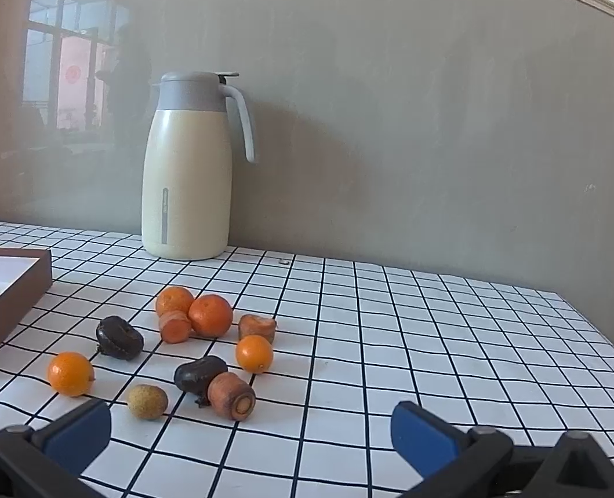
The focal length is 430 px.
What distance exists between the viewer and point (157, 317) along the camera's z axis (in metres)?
0.43

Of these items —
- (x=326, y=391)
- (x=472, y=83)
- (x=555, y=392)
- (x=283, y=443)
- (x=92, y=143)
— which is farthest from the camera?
(x=92, y=143)

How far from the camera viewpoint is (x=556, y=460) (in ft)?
0.23

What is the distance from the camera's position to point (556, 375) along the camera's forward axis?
1.343 feet

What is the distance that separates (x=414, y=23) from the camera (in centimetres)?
62.5

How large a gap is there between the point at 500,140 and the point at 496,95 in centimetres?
7.5

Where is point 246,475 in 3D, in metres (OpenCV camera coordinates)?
(-0.035, 0.139, 0.238)

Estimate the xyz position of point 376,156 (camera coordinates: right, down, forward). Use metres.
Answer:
(0.113, -0.150, 0.683)

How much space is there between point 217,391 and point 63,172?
640mm

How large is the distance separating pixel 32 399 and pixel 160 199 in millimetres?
367

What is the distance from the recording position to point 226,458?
251mm

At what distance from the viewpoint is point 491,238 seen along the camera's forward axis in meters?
0.70

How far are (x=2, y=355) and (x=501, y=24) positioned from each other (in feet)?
2.72

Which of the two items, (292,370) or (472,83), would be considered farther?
(472,83)

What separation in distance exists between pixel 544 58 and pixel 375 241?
1.493 feet

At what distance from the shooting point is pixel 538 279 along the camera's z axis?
70.6 cm

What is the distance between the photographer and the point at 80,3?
2.102 ft

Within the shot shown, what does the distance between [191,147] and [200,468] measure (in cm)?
44.4

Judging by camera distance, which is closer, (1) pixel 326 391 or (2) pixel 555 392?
(1) pixel 326 391

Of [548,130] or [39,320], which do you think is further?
[548,130]

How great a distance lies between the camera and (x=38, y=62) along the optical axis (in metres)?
0.67

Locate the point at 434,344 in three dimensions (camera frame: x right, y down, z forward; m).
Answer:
(0.141, 0.101, 0.451)

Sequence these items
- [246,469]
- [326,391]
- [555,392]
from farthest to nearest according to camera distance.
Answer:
[555,392] > [326,391] > [246,469]
